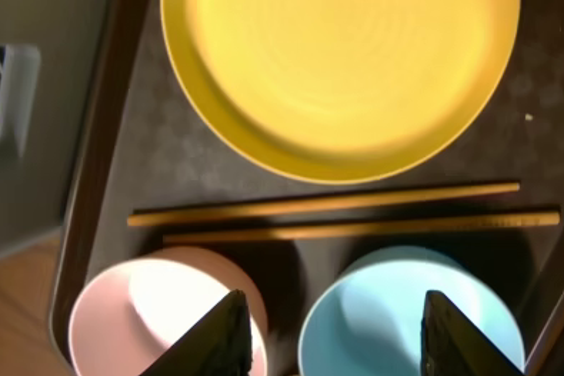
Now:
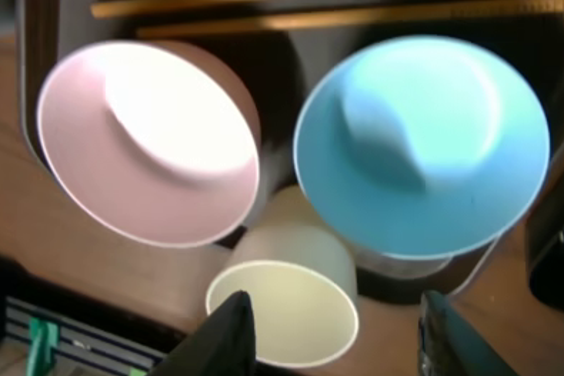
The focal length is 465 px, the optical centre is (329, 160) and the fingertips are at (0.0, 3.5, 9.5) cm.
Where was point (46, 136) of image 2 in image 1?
[74, 332]
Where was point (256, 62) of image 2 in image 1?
[265, 264]
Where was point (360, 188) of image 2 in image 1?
out of view
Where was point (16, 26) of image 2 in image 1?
[62, 232]
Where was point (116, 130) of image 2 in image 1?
[134, 322]
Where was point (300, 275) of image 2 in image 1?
out of view
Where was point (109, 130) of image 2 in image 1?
[128, 322]
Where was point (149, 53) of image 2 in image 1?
[173, 268]
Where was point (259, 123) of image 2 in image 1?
[266, 318]
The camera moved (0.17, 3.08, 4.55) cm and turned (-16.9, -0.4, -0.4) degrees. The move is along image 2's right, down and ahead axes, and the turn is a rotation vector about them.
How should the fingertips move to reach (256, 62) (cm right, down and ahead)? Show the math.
Same point in image 1: (265, 264)
Lens distortion: small
With the camera's turn undone = (265, 264) rotated by (16.9, 0.4, 0.4) degrees = (269, 125)
Shift in y = 125 - 62 = 63 px
Pixels from centre = 125 - 160 = -35 px
Depth = (focal length × move down - pixels from centre × move ahead) / shift = (465 × 3.08 - (-35) × 4.55) / 63 = (1432.2 - (-159.25)) / 63 = 1591.45 / 63 = 25.3 cm
Right of the camera = (x - centre x) × depth / focal length = (256 - 329) × 25.3 / 465 = -4.0 cm
Down from the camera = (y - centre y) × depth / focal length = (62 - 160) × 25.3 / 465 = -5.3 cm
From the fingertips = (right, down, depth) - fingertips = (-4.0, -5.3, 25.3) - (0.0, 3.5, 9.5) = (-4.0, -8.8, 15.8) cm
Would the fingertips close on that exact spot? no
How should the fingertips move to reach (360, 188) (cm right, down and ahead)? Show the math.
Same point in image 1: out of view, so can't triangulate
Estimated depth ≈ 27.5 cm
Right of the camera = (x - centre x) × depth / focal length = (360 - 329) × 27.5 / 465 = 1.8 cm
Down from the camera = (y - centre y) × depth / focal length = (188 - 160) × 27.5 / 465 = 1.7 cm
From the fingertips = (right, down, depth) - fingertips = (1.8, 1.7, 27.5) - (0.0, 3.5, 9.5) = (1.8, -1.8, 18.0) cm
Would the fingertips close on that exact spot? no
